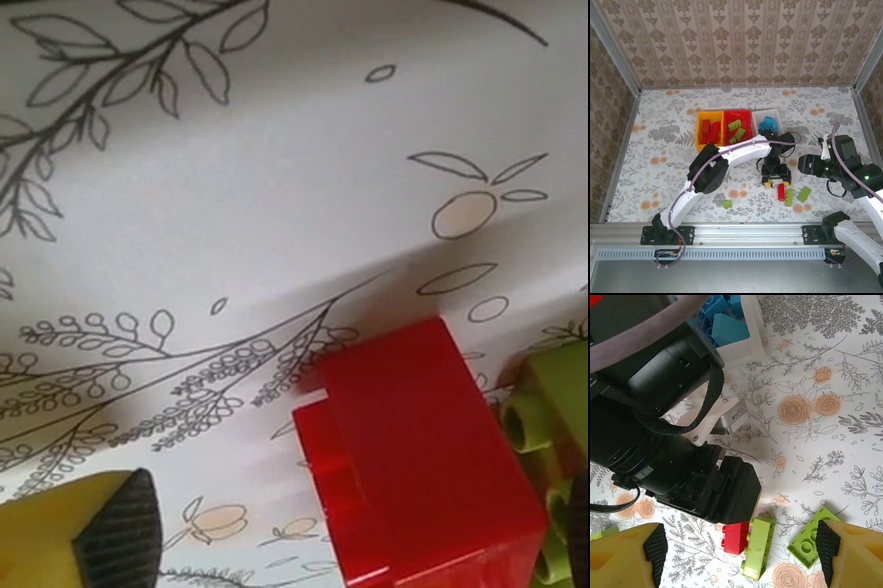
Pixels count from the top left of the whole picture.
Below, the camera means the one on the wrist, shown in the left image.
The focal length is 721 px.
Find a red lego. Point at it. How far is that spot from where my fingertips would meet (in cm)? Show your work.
Where the fingertips would meet: at (363, 501), depth ≈ 9.4 cm
Red lego: at (426, 505), depth ≈ 8.4 cm
Ahead = object depth - fingertip depth = 8.4 - 9.4 = -1.0 cm
Right of the fingertips ≈ 0.7 cm
Down from the fingertips ≈ -0.3 cm
Total distance = √(ahead² + right² + down²) = √((-1.0)² + 0.7² + (-0.3)²) = 1.3 cm
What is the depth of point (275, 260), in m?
0.083
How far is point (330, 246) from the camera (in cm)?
8.4
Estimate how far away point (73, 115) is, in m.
0.062
